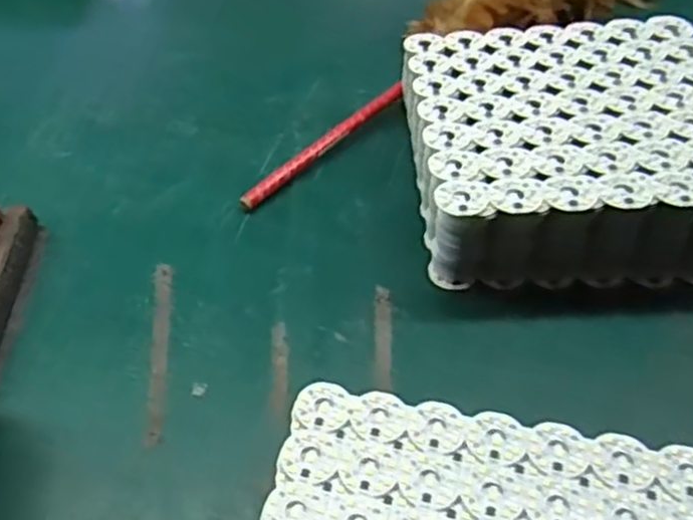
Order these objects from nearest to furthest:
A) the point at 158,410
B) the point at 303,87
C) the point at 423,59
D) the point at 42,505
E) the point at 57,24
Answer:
the point at 42,505 → the point at 158,410 → the point at 423,59 → the point at 303,87 → the point at 57,24

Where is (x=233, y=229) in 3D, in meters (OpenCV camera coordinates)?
(-0.082, -0.022, 0.533)

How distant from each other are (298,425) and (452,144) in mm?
201

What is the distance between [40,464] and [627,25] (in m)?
0.52

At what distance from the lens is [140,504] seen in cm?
38.8

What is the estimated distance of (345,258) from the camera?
510mm

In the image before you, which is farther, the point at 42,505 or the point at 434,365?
the point at 434,365

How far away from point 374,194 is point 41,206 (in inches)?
10.00

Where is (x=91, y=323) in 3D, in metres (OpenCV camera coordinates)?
(-0.162, 0.041, 0.467)

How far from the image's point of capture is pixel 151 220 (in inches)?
21.30

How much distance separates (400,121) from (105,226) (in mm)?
246

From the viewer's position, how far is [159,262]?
0.51 meters

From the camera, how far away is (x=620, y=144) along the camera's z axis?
47.7 centimetres

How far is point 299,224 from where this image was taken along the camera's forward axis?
0.54m

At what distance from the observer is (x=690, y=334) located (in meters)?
0.46

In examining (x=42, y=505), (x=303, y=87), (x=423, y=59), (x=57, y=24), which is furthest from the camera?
(x=57, y=24)

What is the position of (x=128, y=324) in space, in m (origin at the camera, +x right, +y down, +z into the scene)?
(-0.139, 0.041, 0.469)

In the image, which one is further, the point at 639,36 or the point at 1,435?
the point at 639,36

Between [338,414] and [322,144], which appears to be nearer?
[338,414]

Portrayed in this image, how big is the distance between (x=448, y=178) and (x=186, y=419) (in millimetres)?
209

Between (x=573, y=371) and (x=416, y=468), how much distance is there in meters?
0.12

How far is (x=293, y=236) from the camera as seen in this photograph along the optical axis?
0.53 m

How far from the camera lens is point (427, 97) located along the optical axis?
1.696 ft
